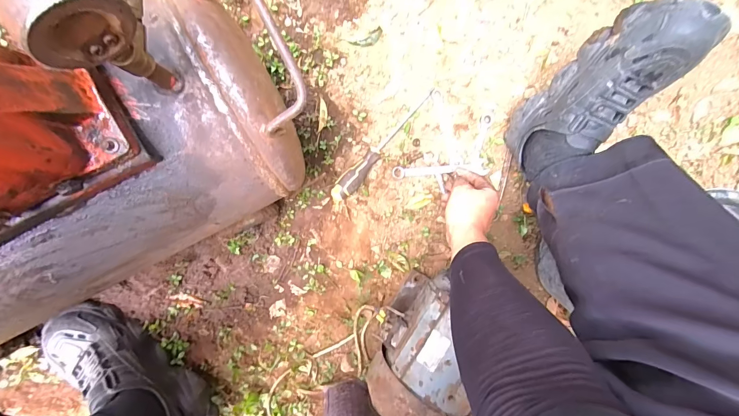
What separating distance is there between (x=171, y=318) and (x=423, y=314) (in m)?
0.411

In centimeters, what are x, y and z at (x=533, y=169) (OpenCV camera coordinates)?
(23.9, -5.6, 49.8)

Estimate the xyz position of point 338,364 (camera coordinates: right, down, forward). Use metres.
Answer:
(-0.057, 0.284, 0.621)

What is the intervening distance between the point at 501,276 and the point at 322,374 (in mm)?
408

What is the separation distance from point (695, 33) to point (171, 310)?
0.773 m

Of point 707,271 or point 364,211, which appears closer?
point 707,271

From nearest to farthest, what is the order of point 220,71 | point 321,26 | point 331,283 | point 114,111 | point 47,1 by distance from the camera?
point 47,1 → point 114,111 → point 220,71 → point 321,26 → point 331,283

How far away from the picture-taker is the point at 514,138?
562 millimetres

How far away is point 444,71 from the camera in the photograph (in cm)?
57.9

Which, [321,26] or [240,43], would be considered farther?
[321,26]

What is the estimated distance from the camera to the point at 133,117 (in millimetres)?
265

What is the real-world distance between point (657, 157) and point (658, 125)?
354mm

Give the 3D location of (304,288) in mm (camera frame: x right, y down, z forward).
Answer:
(-113, 142, 598)

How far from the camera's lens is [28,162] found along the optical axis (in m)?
0.195

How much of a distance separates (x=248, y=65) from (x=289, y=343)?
1.557ft

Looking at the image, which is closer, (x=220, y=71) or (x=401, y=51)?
(x=220, y=71)

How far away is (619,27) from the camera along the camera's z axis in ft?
1.294

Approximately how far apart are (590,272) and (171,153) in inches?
15.39

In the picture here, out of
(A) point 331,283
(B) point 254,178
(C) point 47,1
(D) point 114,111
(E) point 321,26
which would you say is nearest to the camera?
(C) point 47,1

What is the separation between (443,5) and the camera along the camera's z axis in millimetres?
561

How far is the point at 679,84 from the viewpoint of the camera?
0.616 meters

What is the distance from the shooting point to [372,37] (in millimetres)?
555

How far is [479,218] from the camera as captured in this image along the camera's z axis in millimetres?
482
